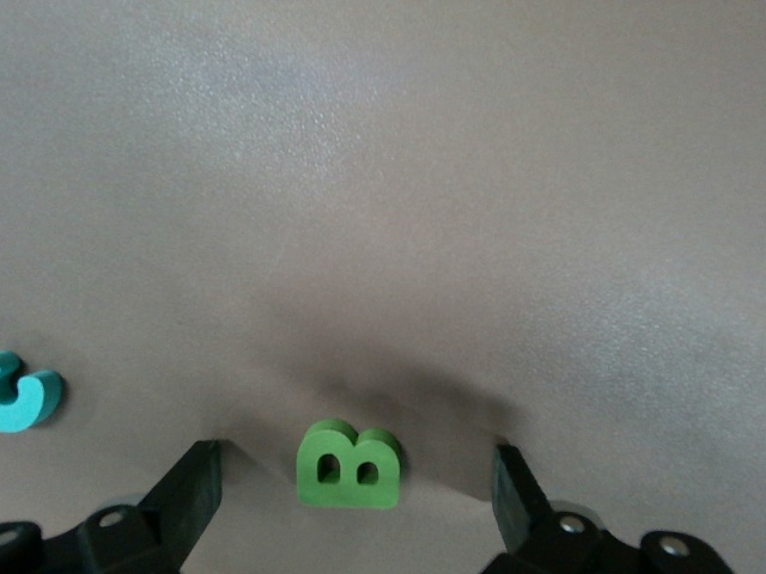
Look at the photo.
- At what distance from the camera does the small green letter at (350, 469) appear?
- 138 mm
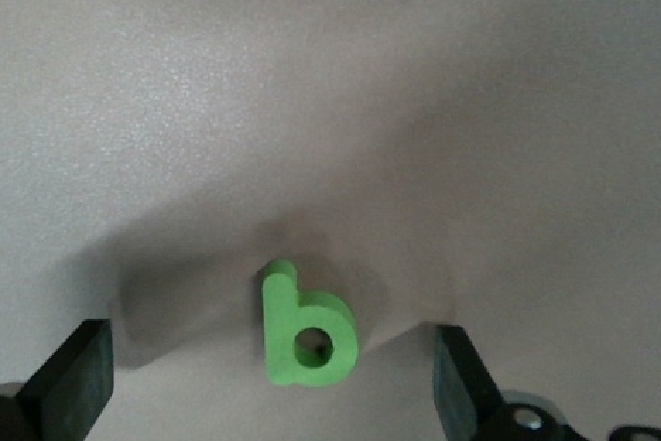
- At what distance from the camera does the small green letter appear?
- 139 mm
